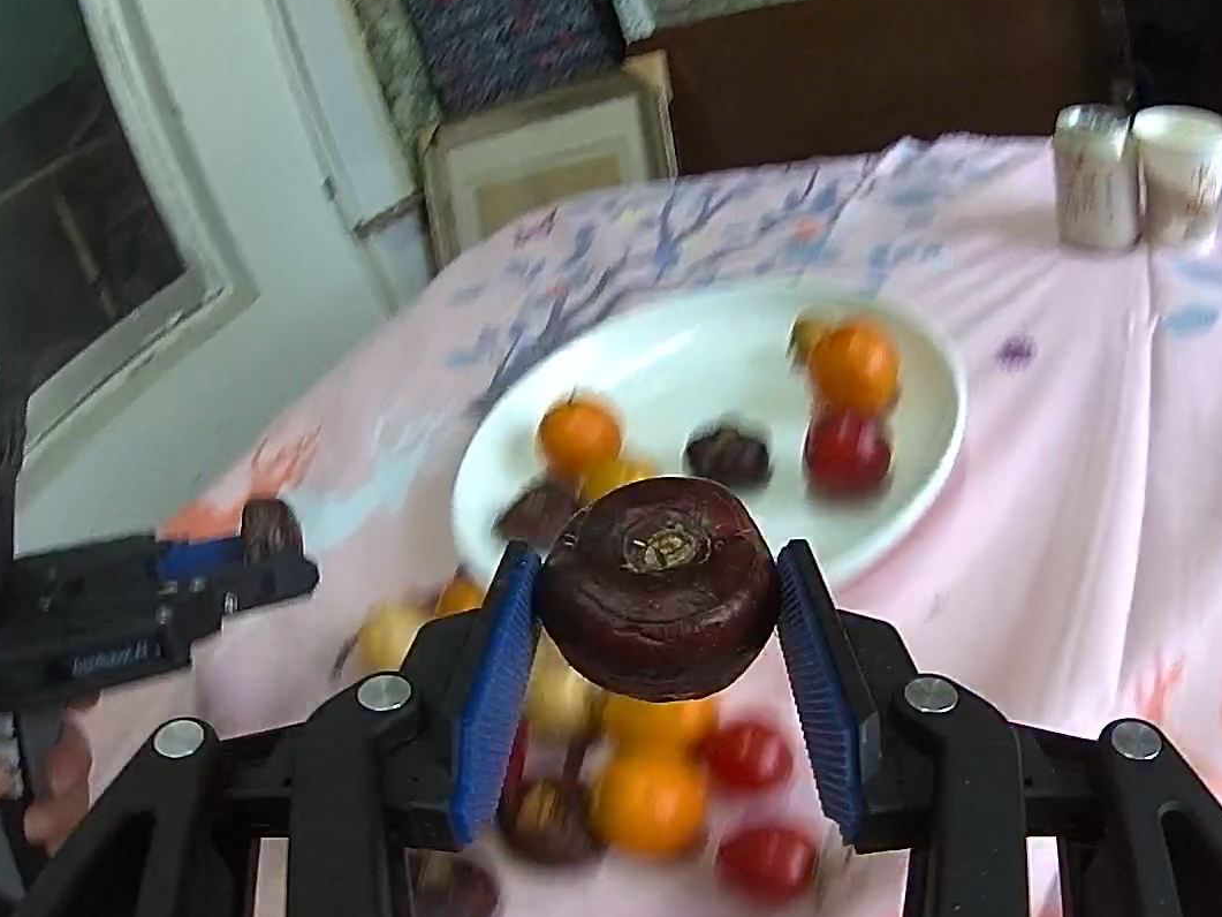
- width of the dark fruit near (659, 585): 38 millimeters
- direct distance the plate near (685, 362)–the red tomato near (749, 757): 268 millimeters
